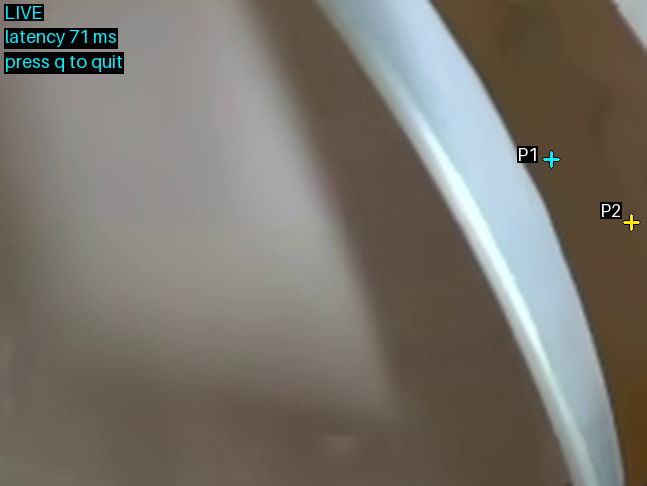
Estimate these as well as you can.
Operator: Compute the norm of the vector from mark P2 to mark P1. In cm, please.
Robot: 9.6 cm
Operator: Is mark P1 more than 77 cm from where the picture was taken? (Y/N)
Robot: N
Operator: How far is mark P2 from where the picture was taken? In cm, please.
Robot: 66.2 cm
